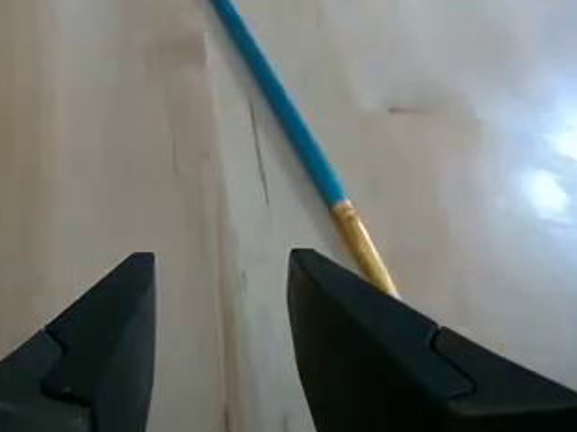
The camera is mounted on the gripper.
Looking at this photo, what's the depth of the spot at pixel [104, 195]? In m, please. Digits only. 0.139
Estimate depth: the spot at pixel [167, 123]. In m, please. Digits only. 0.158
How far into the scene is the spot at pixel [292, 162], counting from the camera? In m, please. Digits only. 0.166
Along the viewing direction, how far away is the spot at pixel [73, 393]? In m, please. Digits only. 0.059
the depth at the spot at pixel [472, 54]? In m, please. Digits only. 0.223
Which has more distance from the camera: the spot at pixel [546, 47] or the spot at pixel [514, 169]? spot at pixel [546, 47]
dist the spot at pixel [472, 54] to the spot at pixel [104, 195]? In m, please. Digits only. 0.145
